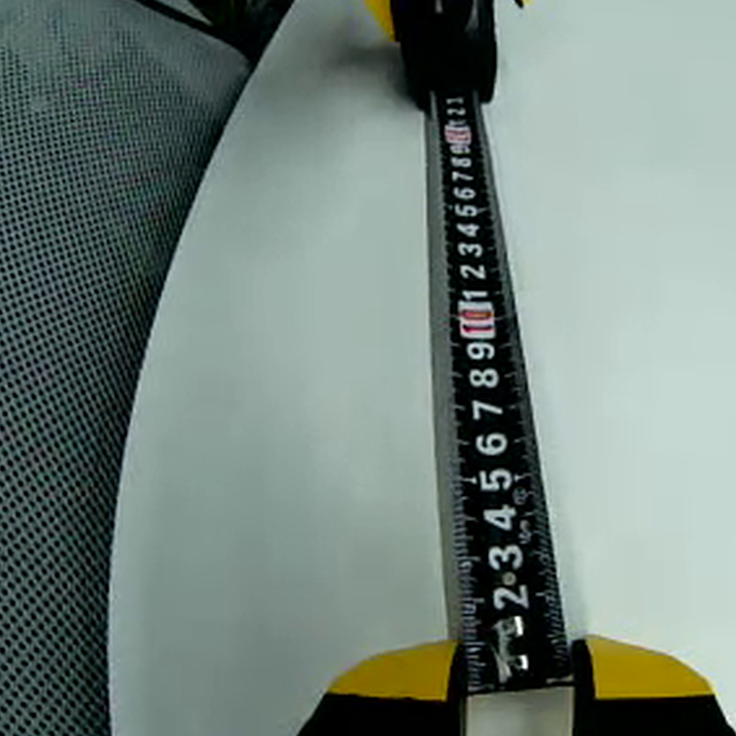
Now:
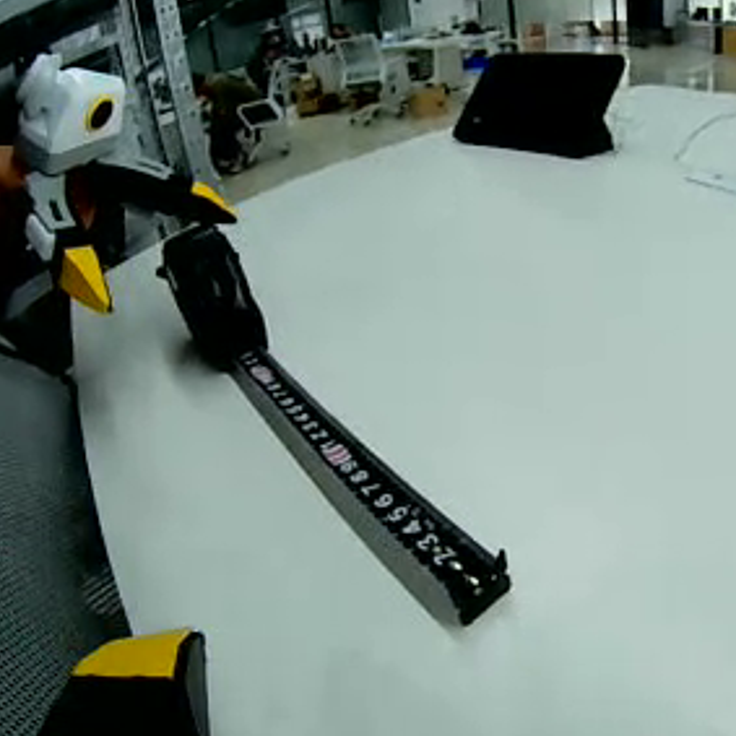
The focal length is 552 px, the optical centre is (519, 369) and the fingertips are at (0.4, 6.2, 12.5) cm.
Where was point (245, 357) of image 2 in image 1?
[451, 103]
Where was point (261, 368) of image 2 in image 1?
[462, 125]
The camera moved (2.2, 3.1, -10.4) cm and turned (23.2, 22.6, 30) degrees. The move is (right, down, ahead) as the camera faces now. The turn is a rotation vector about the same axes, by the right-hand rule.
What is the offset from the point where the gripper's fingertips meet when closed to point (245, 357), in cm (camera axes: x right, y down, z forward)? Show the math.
In image 1: (451, 103)
Lens distortion: too large to triangulate
Depth by eye ≈ 31.6 cm
Right of the camera ≈ -17.2 cm
Down from the camera ≈ -0.7 cm
Offset = (right, down, depth) − fingertips = (-17.2, -0.7, 31.6) − (0.4, 6.2, 12.5) = (-17.6, -6.9, 19.1) cm
Between the fingers? no
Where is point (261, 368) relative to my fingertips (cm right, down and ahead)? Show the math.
In image 1: (462, 125)
Lens distortion: too large to triangulate
Depth by eye ≈ 30.6 cm
Right of the camera ≈ -15.5 cm
Down from the camera ≈ -0.1 cm
Offset = (right, down, depth) − fingertips = (-15.5, -0.1, 30.6) − (0.4, 6.2, 12.5) = (-15.9, -6.3, 18.1) cm
Between the fingers? no
